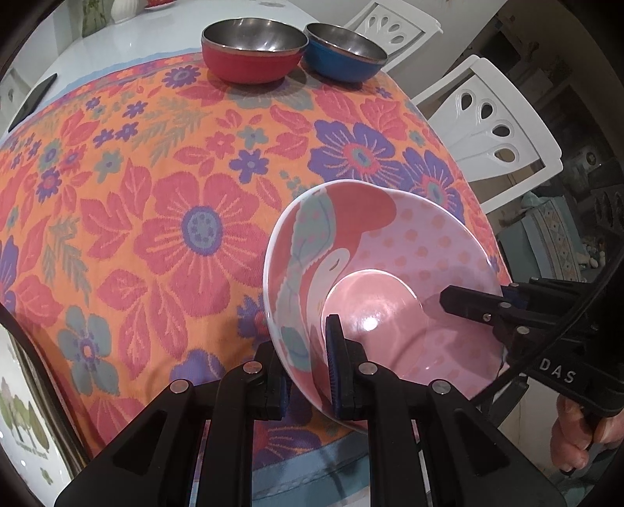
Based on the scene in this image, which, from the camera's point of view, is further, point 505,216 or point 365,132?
point 505,216

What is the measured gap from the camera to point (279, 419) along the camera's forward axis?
67mm

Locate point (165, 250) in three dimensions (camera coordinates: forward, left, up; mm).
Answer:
(142, 98, 7)

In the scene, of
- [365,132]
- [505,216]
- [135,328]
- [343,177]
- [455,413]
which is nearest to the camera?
[455,413]

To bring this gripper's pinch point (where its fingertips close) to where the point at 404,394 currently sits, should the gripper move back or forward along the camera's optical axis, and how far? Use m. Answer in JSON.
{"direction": "back", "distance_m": 0.069}

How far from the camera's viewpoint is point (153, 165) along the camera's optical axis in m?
0.156

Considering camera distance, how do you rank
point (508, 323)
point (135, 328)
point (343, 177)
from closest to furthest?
1. point (508, 323)
2. point (135, 328)
3. point (343, 177)

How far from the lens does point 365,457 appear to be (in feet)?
0.447

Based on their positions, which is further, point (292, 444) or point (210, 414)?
point (292, 444)

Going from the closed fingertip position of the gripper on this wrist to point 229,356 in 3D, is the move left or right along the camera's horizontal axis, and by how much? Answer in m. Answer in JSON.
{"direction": "left", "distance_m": 0.050}

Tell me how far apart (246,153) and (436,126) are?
21.75 inches

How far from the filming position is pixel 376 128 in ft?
0.801

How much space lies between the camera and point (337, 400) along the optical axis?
0.068 metres

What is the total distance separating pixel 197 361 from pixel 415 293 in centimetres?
16.1

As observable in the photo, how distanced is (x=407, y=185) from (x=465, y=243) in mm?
110

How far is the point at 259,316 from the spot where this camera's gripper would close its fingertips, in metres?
0.037

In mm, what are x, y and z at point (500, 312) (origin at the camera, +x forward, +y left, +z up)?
(96, -101, -28)

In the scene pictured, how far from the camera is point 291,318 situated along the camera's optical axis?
0.320ft

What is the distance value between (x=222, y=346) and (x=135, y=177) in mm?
150

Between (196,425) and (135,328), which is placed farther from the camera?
(135,328)

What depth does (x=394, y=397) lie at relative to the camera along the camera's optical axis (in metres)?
0.061

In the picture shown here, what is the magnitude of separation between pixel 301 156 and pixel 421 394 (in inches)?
7.73

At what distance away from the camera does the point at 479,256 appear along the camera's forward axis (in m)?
0.131

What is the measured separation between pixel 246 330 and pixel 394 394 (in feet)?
0.344

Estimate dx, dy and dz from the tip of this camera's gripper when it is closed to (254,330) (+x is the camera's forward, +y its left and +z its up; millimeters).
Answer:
(15, 35, -10)

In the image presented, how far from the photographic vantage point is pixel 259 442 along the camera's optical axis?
0.397ft

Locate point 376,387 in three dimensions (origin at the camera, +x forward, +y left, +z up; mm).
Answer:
(66, -21, -40)
